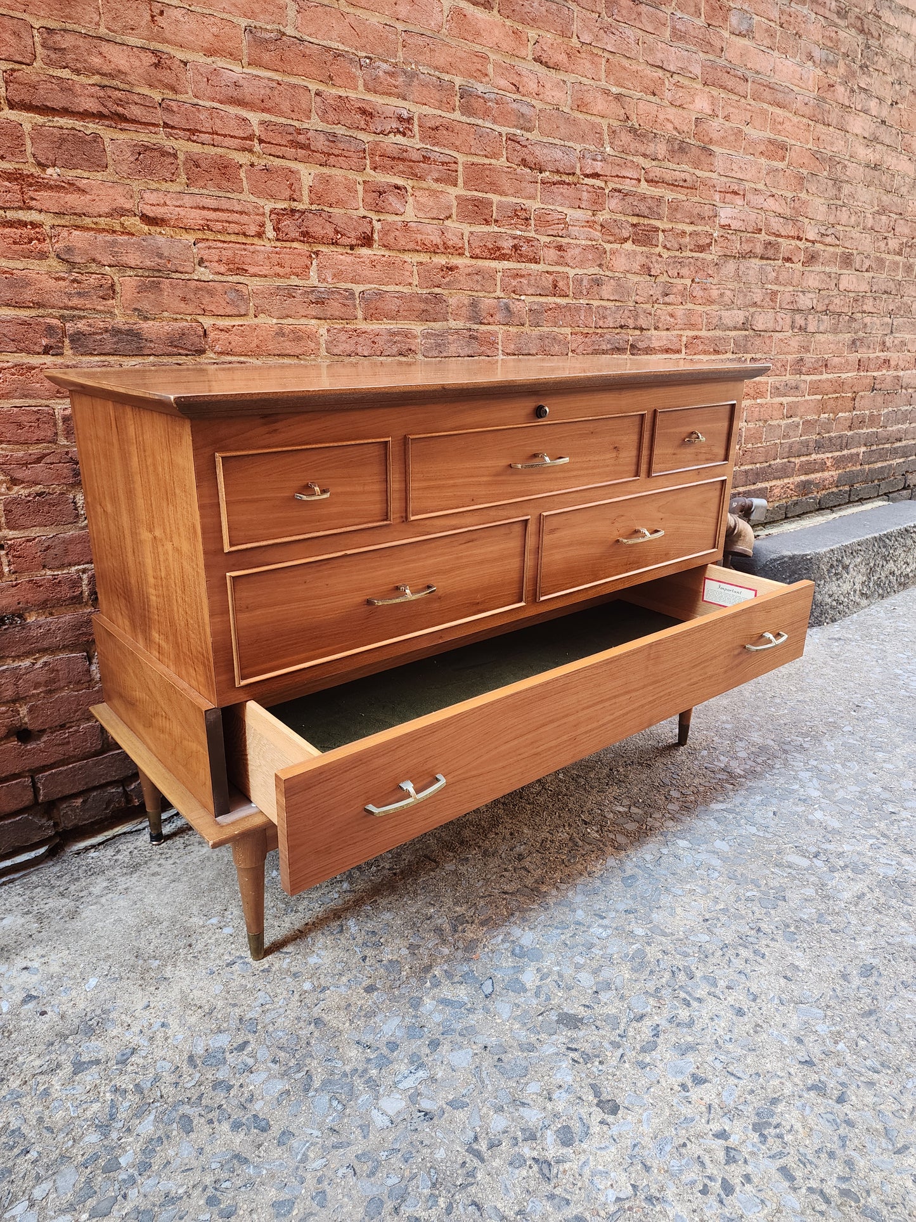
Input: What's the straight distance from the wide drawer located at (499, 718) over to the weathered brick located at (113, 60) (metres)? Reply in plain English.
Output: Around 1.11m.
Input: What is the distance between the spot at (76, 47) and the wooden chest located at (406, 585), measured point to point (metres)? Reply in plain English.
Output: ~0.90m
Input: Guess how far the weathered brick located at (113, 60) is from the lens. Measure in metres. Reply in plain English.
Output: About 1.54m from the camera.
Input: Along the viewing direction, how far away is the wide drawer located at (499, 718) (metres)? Reply in plain English.
Output: The wide drawer located at (499, 718) sits about 1.40m away.
Input: i need the depth for the tapered wooden leg located at (251, 885)
Measure in metres. Reply in plain English.
Output: The depth is 1.43m.
